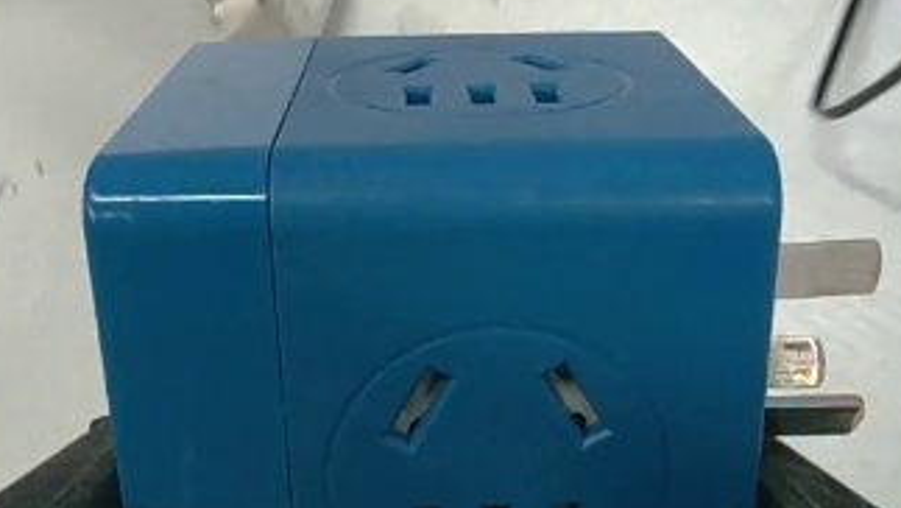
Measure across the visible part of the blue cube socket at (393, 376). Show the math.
True size ≈ 5.6 cm
Edges: (111, 384), (763, 367)
Size in pixels = √((763 − 111)² + (384 − 367)²) = 652 px
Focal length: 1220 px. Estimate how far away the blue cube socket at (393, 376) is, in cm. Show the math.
Depth = focal length × true size / size in pixels = 1220 × 5.6 / 652 = 10.5 cm
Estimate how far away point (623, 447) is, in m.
0.107
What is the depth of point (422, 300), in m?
0.101
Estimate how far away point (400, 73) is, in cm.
12.9
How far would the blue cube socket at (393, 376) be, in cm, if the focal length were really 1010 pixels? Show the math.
Depth = focal length × true size / size in pixels = 1010 × 5.6 / 652 = 8.7 cm
